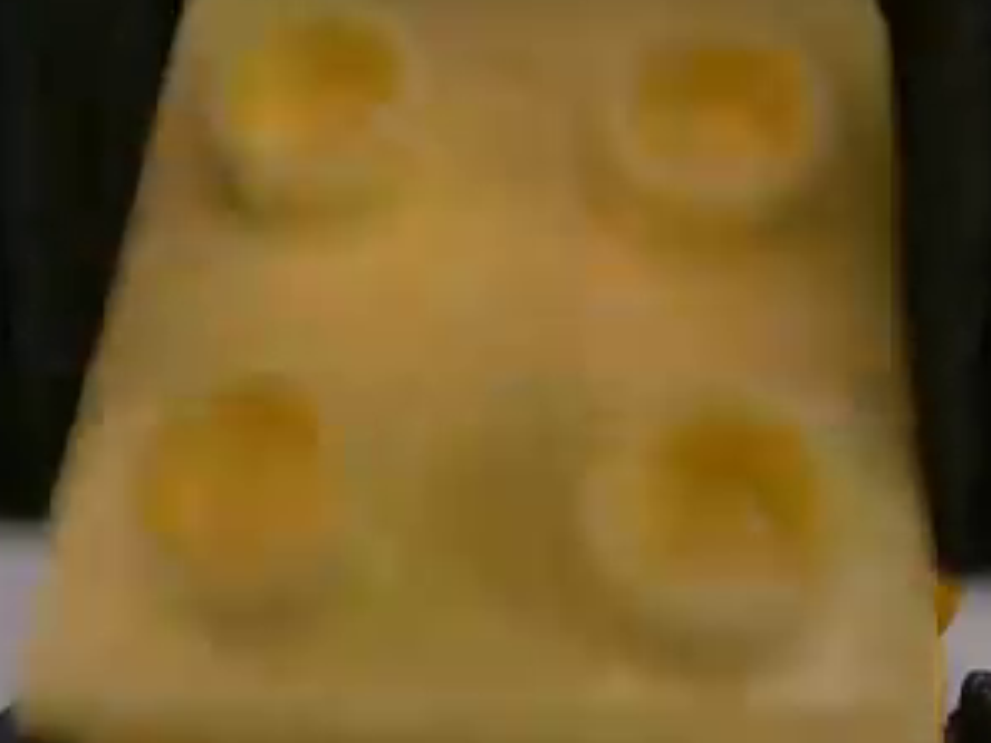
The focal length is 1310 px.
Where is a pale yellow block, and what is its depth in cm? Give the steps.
Location: (490, 473)
Edges: (99, 356), (901, 390)
Apparent span = sqrt((901 - 99)**2 + (390 - 356)**2) = 803 px
Physical span ~ 3.3 cm
Depth = focal length * physical span / apparent span = 1310 * 3.3 / 803 = 5.4 cm
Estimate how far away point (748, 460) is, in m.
0.052
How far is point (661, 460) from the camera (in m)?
0.053
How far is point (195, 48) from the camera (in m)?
0.057
